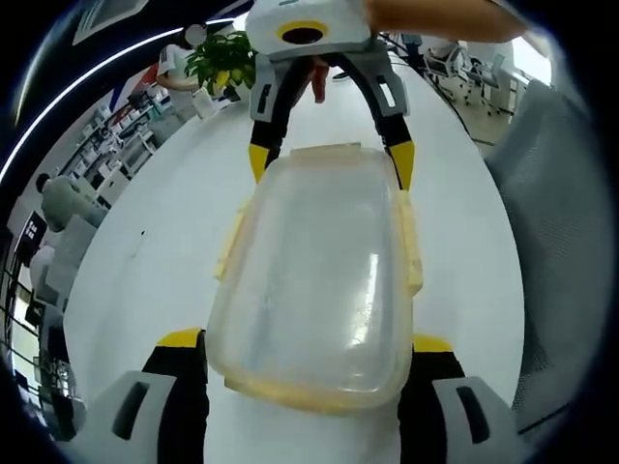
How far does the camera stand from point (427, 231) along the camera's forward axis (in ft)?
0.575

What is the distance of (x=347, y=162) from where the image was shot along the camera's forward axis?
0.138 meters

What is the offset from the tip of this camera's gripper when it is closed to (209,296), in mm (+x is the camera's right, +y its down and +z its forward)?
(-105, 12, 78)

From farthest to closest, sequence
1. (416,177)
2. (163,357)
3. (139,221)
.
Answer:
(139,221)
(416,177)
(163,357)

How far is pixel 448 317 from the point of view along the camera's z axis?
0.420 feet

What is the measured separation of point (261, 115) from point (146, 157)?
3.106 metres

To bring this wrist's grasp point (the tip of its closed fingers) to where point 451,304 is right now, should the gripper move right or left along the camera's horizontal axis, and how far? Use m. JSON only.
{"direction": "right", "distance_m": 0.123}

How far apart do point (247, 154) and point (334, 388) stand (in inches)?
15.24

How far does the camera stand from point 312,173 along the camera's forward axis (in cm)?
14.2

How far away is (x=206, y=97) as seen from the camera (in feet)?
2.118

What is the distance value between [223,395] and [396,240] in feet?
0.631

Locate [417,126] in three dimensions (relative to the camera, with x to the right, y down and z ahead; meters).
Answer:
(0.194, -0.198, 0.278)

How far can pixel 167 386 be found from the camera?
0.047m

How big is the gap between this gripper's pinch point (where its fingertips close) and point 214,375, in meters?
0.120

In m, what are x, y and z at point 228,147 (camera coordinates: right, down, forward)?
(-0.177, -0.210, 0.410)

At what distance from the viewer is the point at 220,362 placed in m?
0.083

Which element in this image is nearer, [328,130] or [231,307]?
[231,307]

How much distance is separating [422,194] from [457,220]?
0.168ft

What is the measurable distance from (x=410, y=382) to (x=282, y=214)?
4.50 inches

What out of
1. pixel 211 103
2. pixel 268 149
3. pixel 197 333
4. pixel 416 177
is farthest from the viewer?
pixel 211 103

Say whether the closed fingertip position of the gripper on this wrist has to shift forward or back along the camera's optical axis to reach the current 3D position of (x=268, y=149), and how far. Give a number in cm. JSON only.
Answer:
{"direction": "forward", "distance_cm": 3.7}

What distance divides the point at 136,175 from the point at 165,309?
0.877m

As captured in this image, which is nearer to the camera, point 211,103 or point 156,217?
point 156,217

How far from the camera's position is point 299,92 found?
149 millimetres

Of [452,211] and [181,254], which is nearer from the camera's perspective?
[452,211]

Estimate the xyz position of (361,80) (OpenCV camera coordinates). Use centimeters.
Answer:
(4.0, -11.5, 11.1)

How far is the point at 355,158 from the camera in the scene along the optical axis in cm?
14.0
